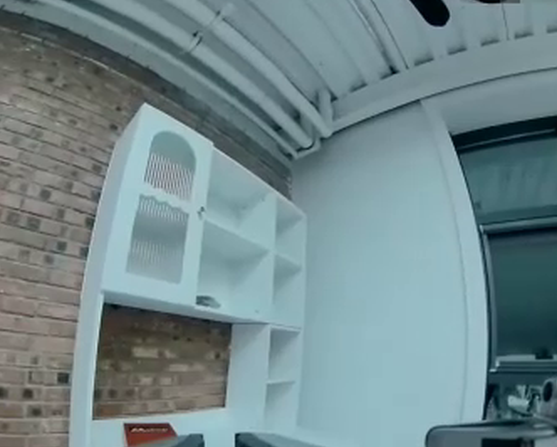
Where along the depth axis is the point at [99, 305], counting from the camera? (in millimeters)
496mm
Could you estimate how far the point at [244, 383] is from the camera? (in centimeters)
94.1cm
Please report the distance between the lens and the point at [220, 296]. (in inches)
43.9in
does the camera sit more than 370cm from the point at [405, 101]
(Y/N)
N
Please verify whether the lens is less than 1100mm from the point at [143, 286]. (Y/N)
Y
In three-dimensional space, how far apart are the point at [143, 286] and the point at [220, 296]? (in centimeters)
55.8cm
